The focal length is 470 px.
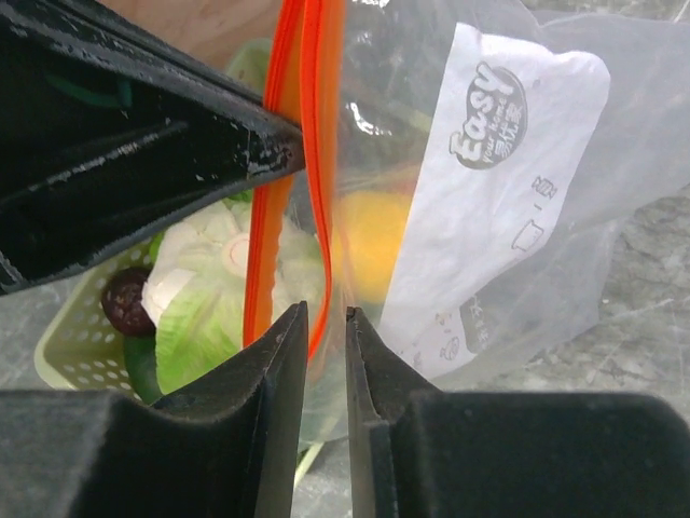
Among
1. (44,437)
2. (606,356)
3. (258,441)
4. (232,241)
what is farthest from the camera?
(606,356)

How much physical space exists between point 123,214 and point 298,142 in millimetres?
51

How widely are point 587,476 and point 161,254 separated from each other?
29.8 cm

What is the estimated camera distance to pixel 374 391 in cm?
8.1

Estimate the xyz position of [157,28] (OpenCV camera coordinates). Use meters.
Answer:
(-0.184, -0.226, 0.454)

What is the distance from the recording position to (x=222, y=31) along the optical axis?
1.447ft

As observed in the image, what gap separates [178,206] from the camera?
12.6 centimetres

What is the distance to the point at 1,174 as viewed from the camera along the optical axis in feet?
0.34

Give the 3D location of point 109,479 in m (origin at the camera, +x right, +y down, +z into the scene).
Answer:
(-0.017, 0.016, 0.033)

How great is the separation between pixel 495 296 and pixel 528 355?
0.167 ft

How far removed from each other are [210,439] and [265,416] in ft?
0.10

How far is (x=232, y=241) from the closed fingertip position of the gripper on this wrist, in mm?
149

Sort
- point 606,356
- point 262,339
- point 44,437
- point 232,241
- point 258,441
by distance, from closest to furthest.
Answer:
point 44,437 → point 258,441 → point 262,339 → point 232,241 → point 606,356

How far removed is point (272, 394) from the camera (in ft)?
0.26

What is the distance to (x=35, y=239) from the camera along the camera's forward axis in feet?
0.37

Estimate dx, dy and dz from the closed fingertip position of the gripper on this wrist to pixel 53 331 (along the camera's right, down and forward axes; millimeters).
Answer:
(-203, 34, 184)

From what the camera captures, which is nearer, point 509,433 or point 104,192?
point 509,433

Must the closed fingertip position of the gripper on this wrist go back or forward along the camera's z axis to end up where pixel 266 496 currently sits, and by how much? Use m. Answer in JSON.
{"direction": "back", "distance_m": 0.075}

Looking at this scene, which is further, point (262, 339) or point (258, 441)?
point (262, 339)

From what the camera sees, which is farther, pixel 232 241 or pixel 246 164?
pixel 232 241

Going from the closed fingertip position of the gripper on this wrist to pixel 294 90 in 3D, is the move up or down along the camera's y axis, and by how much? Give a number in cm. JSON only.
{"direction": "up", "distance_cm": 6.4}

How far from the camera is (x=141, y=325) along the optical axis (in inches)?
13.36

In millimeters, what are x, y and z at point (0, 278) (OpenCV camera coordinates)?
(-81, 5, 108)

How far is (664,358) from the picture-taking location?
1.122 ft

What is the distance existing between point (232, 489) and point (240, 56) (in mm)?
353

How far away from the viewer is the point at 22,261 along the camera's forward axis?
10.9 cm
